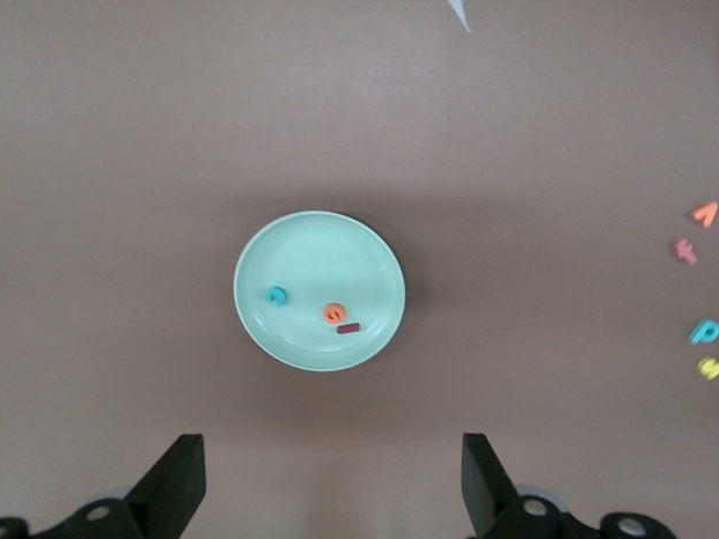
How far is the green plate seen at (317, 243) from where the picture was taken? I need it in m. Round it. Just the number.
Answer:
0.52
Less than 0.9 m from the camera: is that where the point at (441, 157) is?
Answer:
Yes
